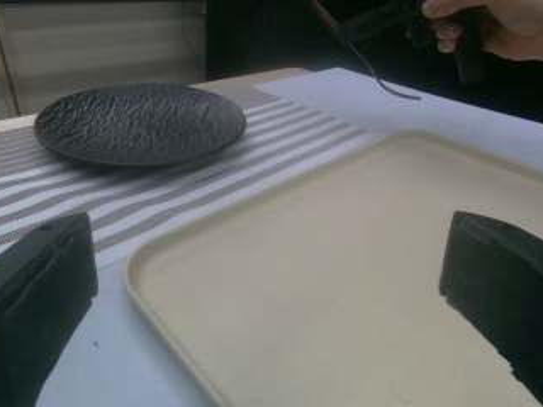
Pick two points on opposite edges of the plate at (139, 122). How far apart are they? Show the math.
Actual span ≈ 20.5 cm
Edge pixels: (34, 124), (245, 124)
Apparent span = 245 - 34 = 211 px
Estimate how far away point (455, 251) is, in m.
0.085
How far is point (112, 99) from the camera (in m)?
0.435
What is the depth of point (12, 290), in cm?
6.1
